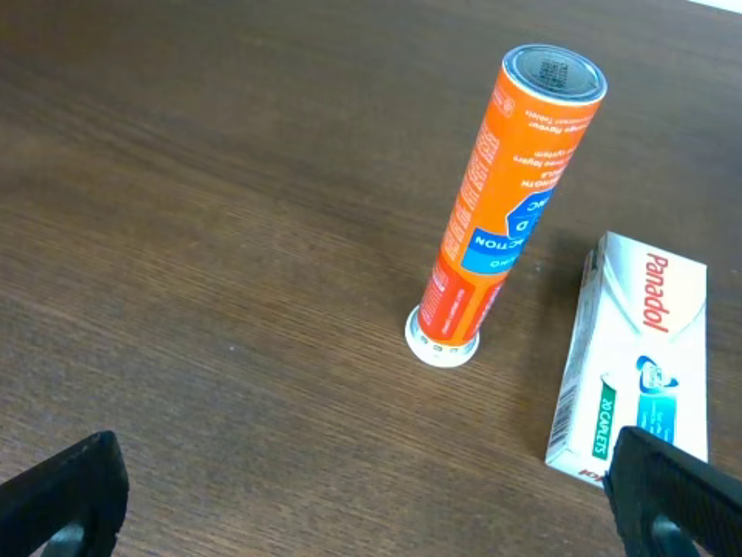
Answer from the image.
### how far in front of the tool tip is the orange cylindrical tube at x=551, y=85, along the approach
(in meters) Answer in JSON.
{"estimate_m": 0.068}

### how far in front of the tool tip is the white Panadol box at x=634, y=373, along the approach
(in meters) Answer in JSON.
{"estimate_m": 0.098}

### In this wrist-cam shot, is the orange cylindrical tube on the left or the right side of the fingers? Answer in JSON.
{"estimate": "right"}

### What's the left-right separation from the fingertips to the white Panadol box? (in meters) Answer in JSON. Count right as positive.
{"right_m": 0.109}

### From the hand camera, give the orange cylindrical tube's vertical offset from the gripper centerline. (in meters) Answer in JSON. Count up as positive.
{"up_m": 0.060}

